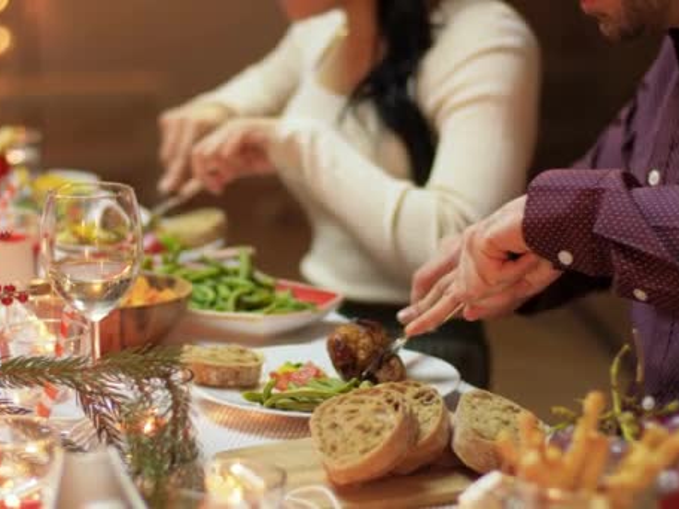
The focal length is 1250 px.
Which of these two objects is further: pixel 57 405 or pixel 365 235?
pixel 365 235

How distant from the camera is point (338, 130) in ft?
7.52

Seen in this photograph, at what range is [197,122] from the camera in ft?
8.04

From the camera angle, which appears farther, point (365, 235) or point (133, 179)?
point (133, 179)

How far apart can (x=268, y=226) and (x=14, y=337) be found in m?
4.26

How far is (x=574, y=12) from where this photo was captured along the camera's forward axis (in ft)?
15.8

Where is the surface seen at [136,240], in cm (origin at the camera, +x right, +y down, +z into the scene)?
(-20, -1, 123)

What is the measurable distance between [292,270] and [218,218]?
2.59 meters

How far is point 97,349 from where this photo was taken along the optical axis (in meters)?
1.26

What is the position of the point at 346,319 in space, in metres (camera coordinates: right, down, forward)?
(0.01, 0.09, 1.71)

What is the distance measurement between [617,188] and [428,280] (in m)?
0.31

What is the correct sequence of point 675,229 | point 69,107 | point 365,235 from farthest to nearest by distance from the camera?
point 69,107 > point 365,235 > point 675,229

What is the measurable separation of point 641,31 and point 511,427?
637 millimetres

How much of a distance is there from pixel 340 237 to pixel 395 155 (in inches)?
7.3

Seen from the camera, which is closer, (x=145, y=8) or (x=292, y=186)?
(x=292, y=186)

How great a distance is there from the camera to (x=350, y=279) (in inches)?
89.9

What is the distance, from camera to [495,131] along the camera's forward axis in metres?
2.11

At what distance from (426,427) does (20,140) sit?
1821 mm

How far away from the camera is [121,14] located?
18.4 ft

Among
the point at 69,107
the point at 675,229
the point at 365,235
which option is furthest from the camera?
the point at 69,107

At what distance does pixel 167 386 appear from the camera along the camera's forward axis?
101cm

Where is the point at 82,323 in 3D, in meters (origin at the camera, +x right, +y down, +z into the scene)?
(-0.25, 0.07, 1.21)

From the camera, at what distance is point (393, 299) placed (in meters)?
2.21
